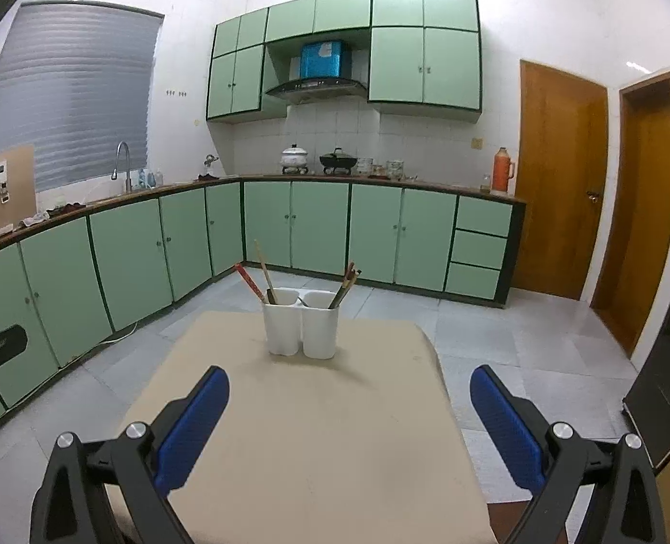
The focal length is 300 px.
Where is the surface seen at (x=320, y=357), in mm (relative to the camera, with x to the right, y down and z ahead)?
(-31, 173, 584)

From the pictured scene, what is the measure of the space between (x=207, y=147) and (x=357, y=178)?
1558 millimetres

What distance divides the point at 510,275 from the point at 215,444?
199.2 cm

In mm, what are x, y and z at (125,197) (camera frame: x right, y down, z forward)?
(-1173, -433, 1307)

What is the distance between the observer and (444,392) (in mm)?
491

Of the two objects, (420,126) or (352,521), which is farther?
(420,126)

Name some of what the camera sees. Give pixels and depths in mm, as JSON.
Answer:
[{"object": "red chopstick", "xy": [249, 283], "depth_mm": 518}, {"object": "beige table", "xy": [310, 454], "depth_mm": 365}, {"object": "white two-cell holder", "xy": [301, 328], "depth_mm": 577}]

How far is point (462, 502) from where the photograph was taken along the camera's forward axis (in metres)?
0.274

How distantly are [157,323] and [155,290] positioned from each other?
206mm

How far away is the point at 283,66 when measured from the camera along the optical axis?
7.328ft

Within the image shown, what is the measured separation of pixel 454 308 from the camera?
6.207 feet

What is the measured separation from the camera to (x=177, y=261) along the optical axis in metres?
1.756

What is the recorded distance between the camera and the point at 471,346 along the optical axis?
1467 mm

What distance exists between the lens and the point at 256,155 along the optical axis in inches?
108.45

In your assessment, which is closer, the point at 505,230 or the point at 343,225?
the point at 505,230

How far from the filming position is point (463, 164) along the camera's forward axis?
6.977 feet

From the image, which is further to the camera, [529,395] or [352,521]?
[529,395]

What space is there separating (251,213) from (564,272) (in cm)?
276.4
